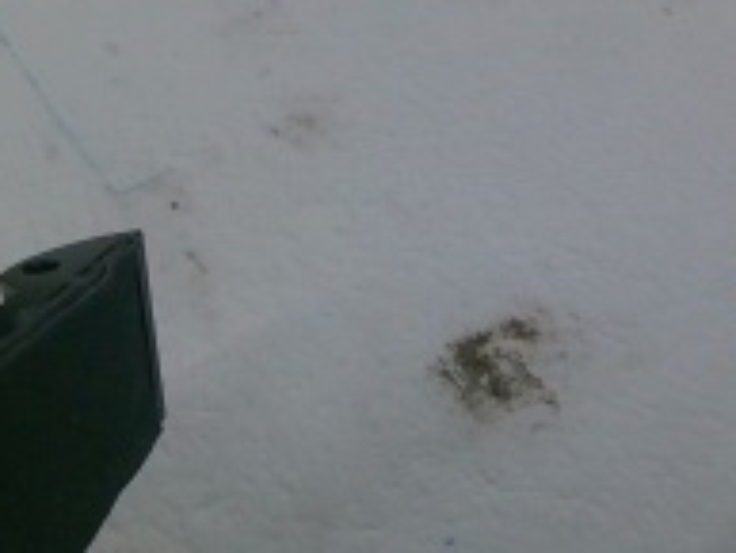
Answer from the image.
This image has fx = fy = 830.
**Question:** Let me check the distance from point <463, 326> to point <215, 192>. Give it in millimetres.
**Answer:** approx. 61 millimetres

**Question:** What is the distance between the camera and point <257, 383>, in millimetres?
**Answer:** approx. 156 millimetres

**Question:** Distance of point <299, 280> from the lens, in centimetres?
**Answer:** approx. 16.8 centimetres

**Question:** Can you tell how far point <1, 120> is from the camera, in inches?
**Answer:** approx. 7.6 inches

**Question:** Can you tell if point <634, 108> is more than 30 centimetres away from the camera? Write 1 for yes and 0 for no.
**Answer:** 0

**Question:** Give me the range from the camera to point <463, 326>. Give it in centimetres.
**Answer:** approx. 16.1 centimetres

